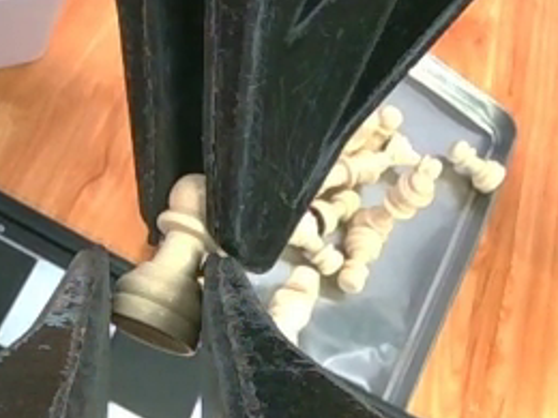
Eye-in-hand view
Question: how far away is point x=192, y=86 from the camera in this shot
In centimetres, please.
Answer: 15.3

Question: Would you say point x=177, y=288 lies more than 30 cm from where the camera is?
Answer: no

Question: What's the range from the camera to point x=419, y=110? In centimetres, please.
Answer: 47.9

Question: Point x=192, y=86 to point x=151, y=172, how far? In centimetres, please.
Answer: 1.6

